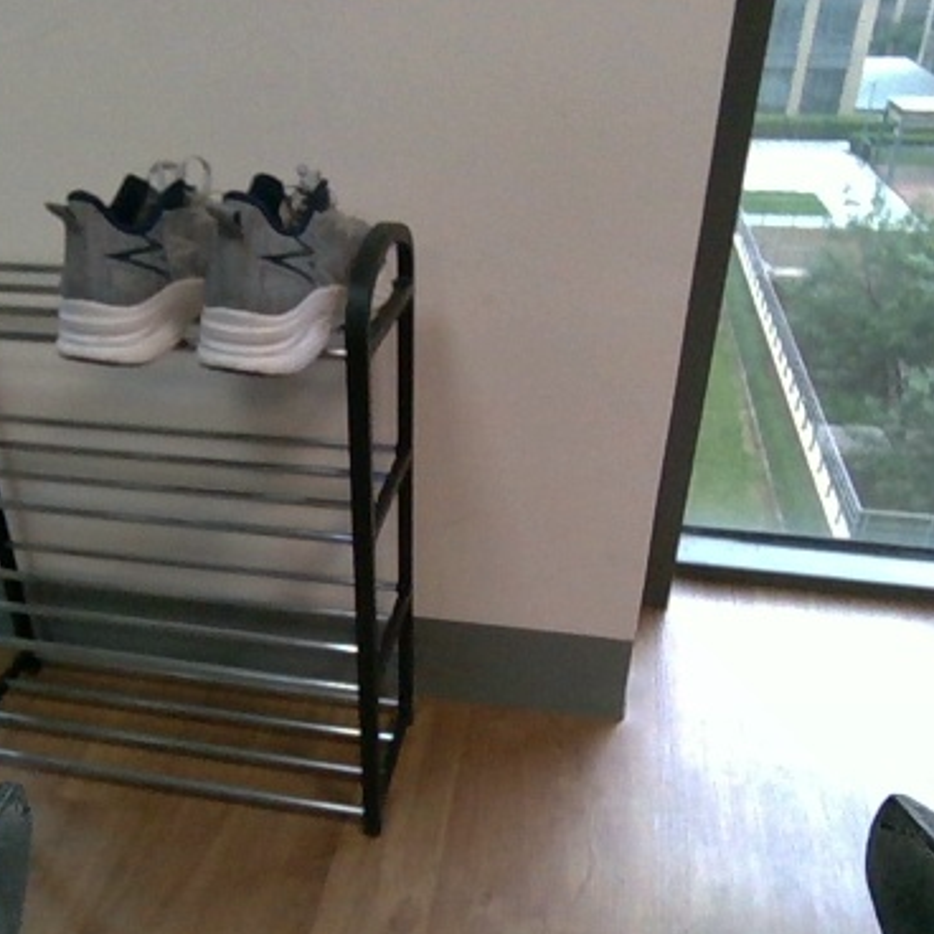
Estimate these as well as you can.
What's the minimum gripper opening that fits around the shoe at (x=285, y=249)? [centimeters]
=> 9.6
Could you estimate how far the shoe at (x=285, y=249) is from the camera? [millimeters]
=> 692
